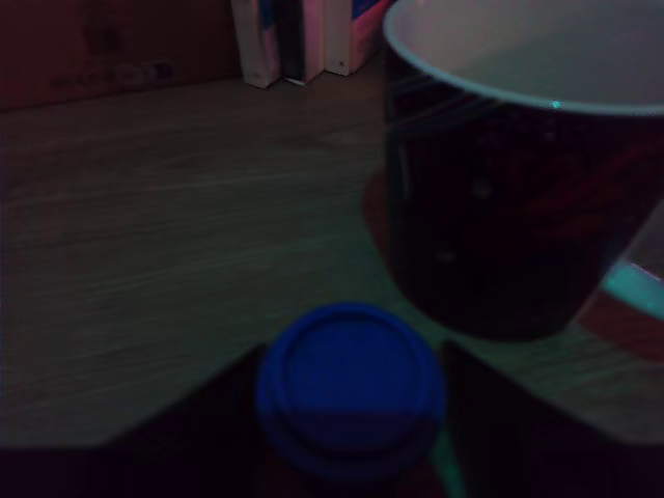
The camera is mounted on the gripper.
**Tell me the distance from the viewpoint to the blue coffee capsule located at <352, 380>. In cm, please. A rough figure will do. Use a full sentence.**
The camera is separated from the blue coffee capsule located at <352, 380> by 9 cm.

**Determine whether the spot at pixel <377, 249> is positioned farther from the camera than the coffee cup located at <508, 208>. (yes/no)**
Yes

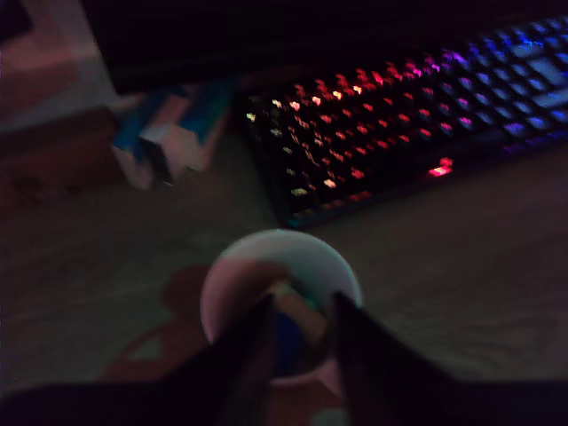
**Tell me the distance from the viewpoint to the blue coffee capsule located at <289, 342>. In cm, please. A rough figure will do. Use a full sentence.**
The camera is separated from the blue coffee capsule located at <289, 342> by 23 cm.

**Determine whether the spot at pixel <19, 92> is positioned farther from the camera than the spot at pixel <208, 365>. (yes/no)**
Yes

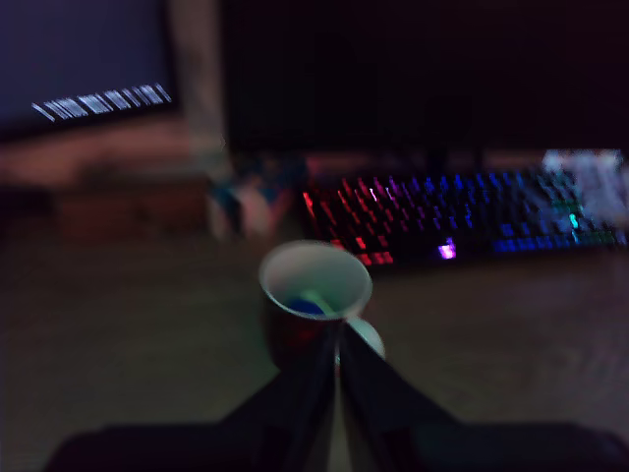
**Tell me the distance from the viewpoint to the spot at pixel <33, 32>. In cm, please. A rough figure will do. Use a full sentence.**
The camera is separated from the spot at pixel <33, 32> by 32 cm.

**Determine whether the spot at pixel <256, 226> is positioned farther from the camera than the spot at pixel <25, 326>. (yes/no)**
Yes

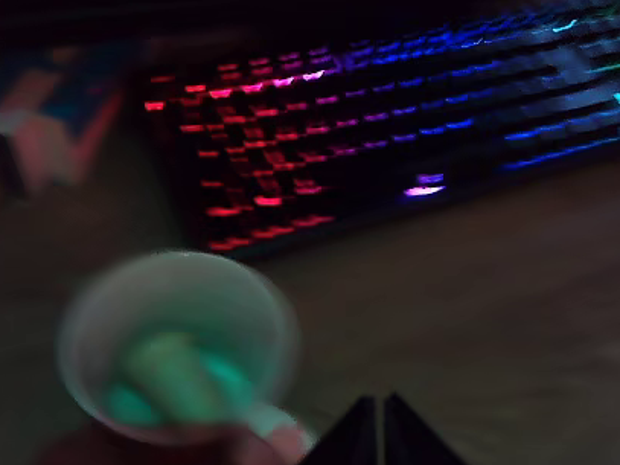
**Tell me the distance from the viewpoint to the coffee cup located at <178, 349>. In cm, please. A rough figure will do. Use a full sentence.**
The camera is separated from the coffee cup located at <178, 349> by 30 cm.

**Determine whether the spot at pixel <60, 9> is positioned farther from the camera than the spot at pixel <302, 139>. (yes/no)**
No

